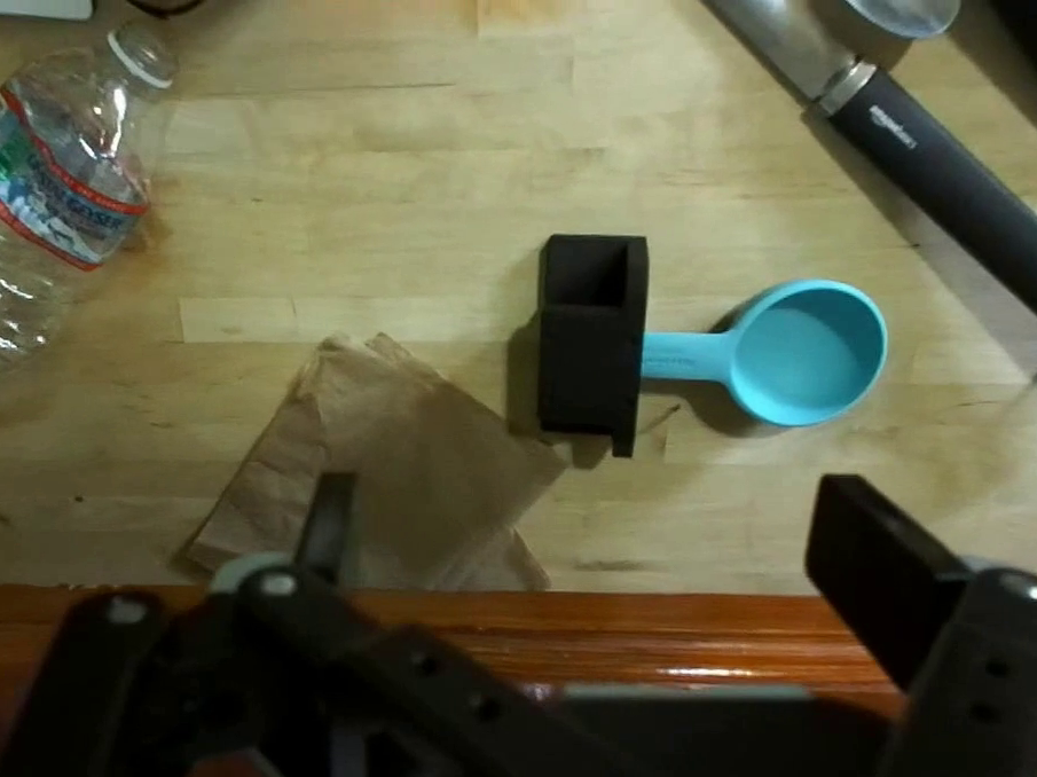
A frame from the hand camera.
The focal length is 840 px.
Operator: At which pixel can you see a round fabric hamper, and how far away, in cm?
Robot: can't see any round fabric hamper
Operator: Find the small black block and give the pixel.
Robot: x=592, y=345
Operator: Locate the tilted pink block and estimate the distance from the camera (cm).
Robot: not visible
